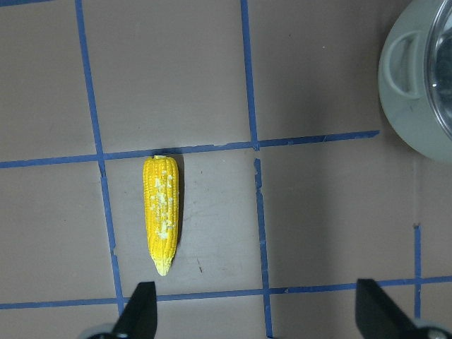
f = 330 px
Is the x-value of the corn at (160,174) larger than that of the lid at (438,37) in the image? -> no
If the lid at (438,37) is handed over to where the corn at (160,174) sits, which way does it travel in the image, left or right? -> left
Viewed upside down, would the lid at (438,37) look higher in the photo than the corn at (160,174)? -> no
